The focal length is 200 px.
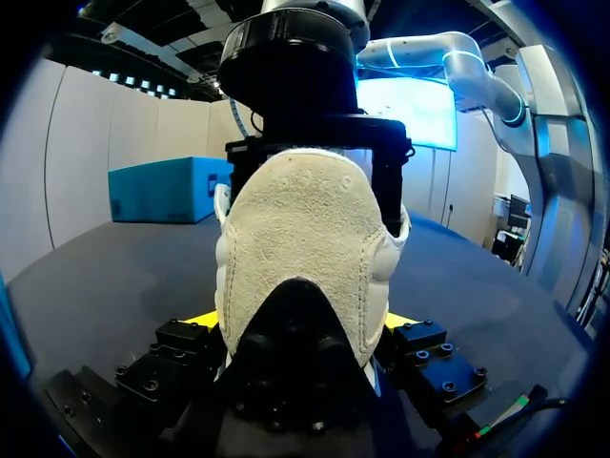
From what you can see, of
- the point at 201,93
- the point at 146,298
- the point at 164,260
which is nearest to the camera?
the point at 146,298

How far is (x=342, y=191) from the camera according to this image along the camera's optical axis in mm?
74

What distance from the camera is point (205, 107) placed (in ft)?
7.069

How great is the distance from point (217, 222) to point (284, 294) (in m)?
0.380

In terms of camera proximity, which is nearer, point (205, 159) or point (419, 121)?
point (205, 159)

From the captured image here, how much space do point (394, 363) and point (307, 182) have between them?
87 mm

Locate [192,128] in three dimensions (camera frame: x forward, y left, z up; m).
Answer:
(2.116, 1.471, 1.397)

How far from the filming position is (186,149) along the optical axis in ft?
7.085

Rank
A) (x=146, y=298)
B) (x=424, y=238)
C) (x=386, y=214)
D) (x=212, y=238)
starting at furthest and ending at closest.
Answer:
(x=424, y=238) → (x=212, y=238) → (x=146, y=298) → (x=386, y=214)

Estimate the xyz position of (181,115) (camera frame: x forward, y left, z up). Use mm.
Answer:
(1918, 1560, 1513)

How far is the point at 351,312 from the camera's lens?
6.9 centimetres

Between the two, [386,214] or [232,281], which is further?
[386,214]

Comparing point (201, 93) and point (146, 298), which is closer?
point (146, 298)

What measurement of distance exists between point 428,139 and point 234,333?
70.21 inches

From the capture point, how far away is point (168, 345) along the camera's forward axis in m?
0.062

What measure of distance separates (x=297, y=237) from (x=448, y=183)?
2.591 metres

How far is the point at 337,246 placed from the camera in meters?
0.072

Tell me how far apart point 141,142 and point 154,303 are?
251.0 centimetres

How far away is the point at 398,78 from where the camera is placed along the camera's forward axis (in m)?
1.232

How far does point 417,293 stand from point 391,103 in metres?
1.809

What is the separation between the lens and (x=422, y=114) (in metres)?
1.231

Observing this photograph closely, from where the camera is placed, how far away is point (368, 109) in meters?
1.526

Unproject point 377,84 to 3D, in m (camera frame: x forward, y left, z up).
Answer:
(1.376, -0.684, 1.362)
